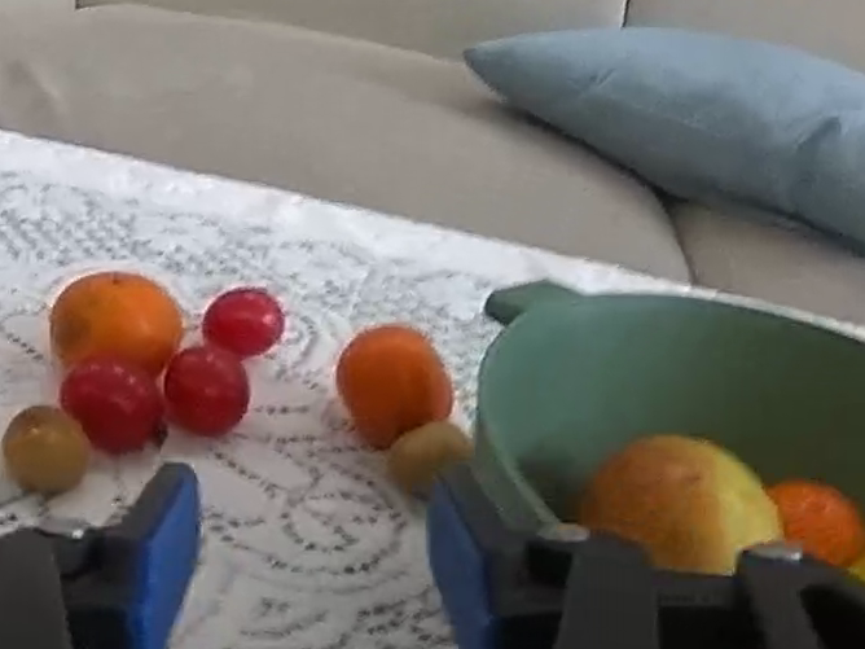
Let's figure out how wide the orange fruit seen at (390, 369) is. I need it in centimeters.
Maybe 3.7 centimeters.
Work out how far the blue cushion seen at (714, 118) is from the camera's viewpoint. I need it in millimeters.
Around 739 millimeters.
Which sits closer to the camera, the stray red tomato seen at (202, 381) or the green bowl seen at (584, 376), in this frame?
I'd say the green bowl.
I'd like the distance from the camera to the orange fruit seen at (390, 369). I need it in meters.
Roughly 0.330 meters.
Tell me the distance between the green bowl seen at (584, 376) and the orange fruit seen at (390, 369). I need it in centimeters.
I'd say 7.3 centimeters.
